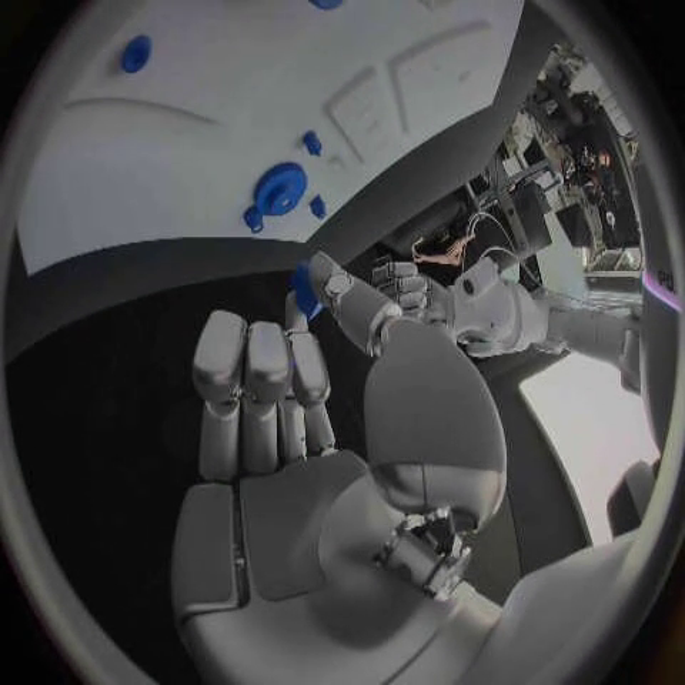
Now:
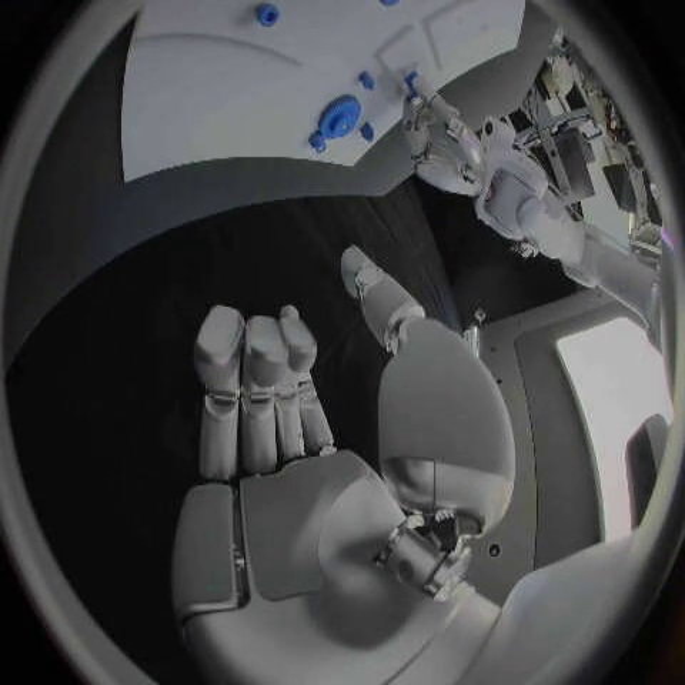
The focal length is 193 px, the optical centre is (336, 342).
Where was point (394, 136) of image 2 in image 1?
[351, 210]
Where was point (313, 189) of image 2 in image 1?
[261, 266]
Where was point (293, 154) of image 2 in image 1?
[229, 234]
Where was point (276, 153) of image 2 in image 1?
[207, 234]
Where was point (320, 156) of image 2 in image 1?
[260, 235]
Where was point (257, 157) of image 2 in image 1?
[185, 238]
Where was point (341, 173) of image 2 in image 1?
[293, 249]
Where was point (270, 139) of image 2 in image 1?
[197, 219]
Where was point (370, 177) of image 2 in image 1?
[326, 251]
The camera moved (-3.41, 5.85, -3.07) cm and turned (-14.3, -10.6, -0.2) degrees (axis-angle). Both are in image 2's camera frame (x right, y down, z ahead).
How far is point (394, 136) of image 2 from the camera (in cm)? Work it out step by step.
Same point in image 1: (351, 210)
Lens distortion: too large to triangulate
Depth by eye ≈ 31.5 cm
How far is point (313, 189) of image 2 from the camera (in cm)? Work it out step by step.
Same point in image 1: (261, 266)
Lens distortion: too large to triangulate
Depth by eye ≈ 38.0 cm
